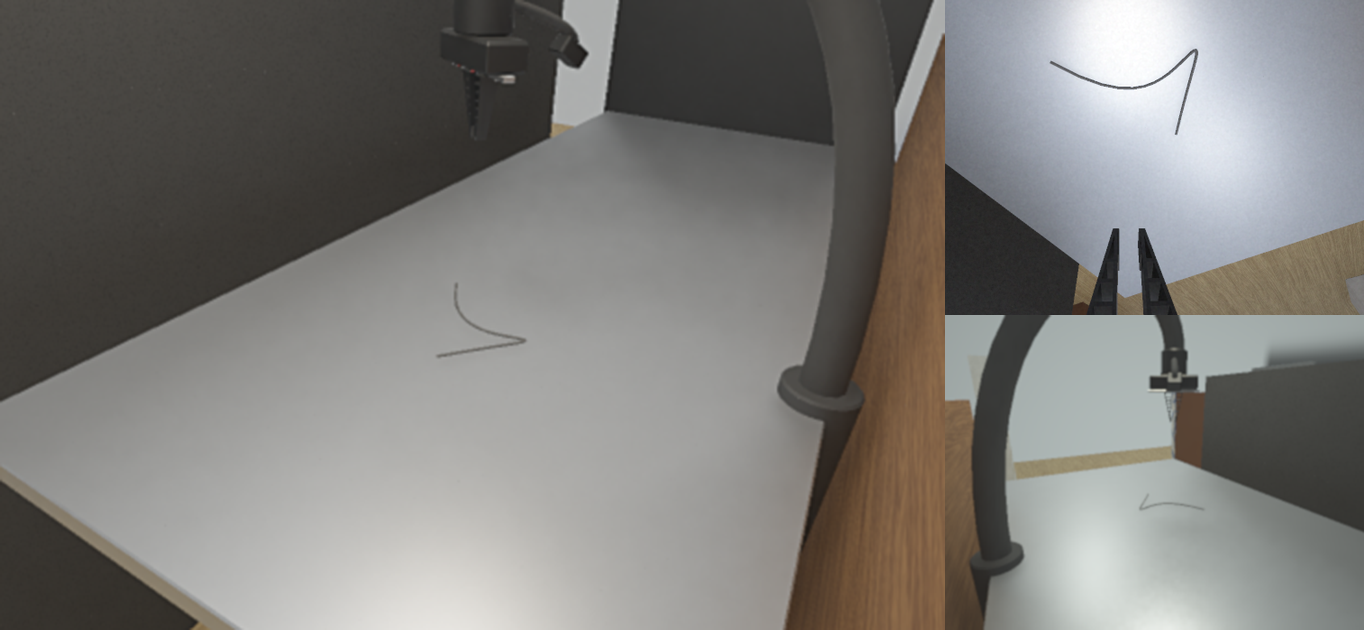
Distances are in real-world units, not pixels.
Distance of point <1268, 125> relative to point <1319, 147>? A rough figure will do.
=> approximately 0.10 metres
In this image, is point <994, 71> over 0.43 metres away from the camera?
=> no
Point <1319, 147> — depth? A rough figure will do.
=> approximately 0.44 metres
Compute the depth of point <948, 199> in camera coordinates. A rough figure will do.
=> approximately 0.53 metres
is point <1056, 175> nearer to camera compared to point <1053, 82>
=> no
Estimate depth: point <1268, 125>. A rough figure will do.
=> approximately 0.40 metres
